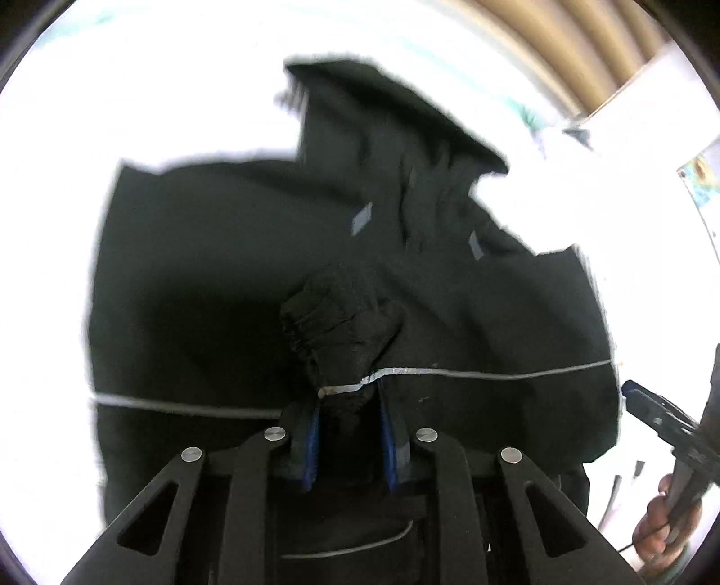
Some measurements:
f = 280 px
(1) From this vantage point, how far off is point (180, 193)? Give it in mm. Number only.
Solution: 160
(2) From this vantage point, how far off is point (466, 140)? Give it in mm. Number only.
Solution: 286
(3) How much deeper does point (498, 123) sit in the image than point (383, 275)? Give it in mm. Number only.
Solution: 259
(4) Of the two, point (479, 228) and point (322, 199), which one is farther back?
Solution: point (479, 228)
